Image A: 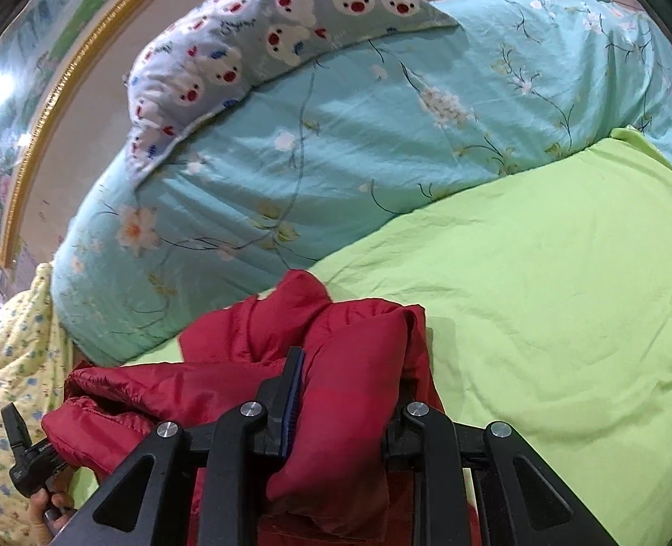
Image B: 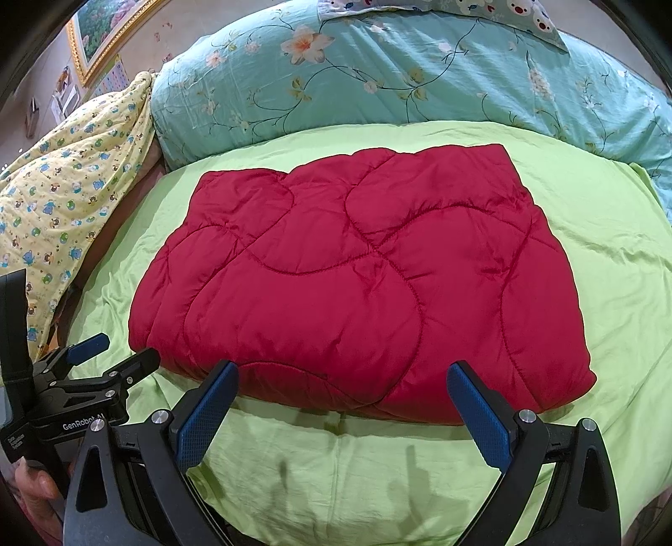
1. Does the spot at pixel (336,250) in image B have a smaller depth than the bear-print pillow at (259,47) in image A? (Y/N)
Y.
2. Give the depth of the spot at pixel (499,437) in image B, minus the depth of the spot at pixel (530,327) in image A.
-0.151m.
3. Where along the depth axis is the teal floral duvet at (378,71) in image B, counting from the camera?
0.410m.
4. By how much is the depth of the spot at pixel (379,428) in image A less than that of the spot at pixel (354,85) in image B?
0.369m.
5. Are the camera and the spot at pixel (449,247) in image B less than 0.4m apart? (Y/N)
Y.
